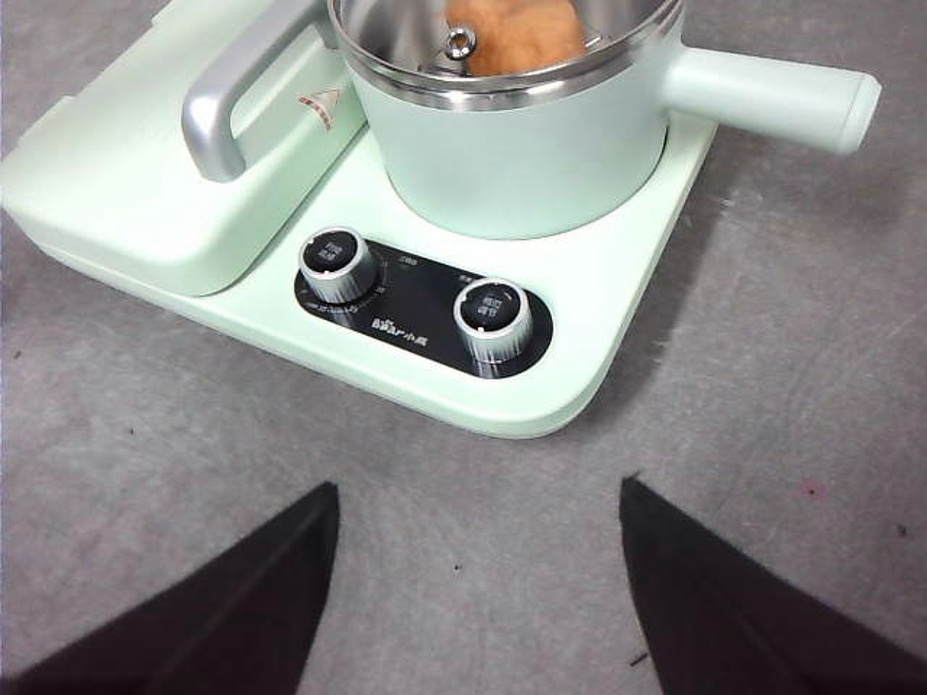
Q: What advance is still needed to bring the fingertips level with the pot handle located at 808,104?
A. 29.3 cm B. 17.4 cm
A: B
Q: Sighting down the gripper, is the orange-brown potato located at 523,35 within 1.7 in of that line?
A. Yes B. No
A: B
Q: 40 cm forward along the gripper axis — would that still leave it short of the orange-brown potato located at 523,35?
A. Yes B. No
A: B
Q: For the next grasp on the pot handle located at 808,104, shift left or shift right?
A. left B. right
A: B
